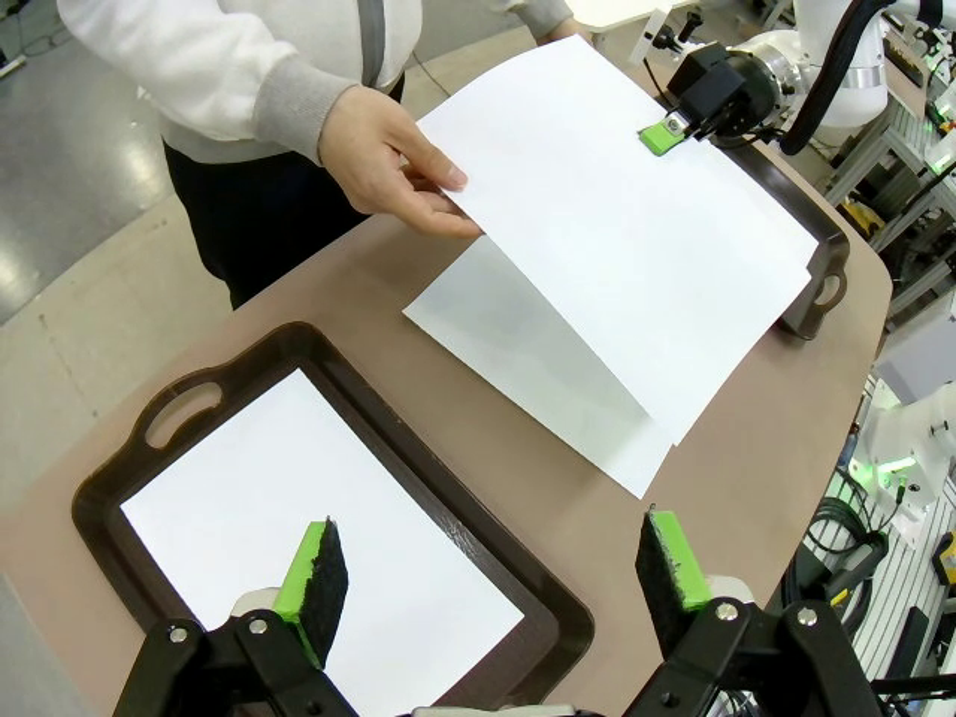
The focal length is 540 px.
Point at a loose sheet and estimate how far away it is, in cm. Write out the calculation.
Position in the image: (523, 336)
Edges: (441, 274), (663, 458)
Apparent span = √((663 − 441)² + (458 − 274)²) = 288 px
True span ≈ 29.6 cm
Depth = focal length × true span / apparent span = 540 × 29.6 / 288 = 55.5 cm
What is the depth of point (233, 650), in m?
0.094
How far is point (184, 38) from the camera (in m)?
0.327
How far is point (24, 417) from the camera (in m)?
1.184
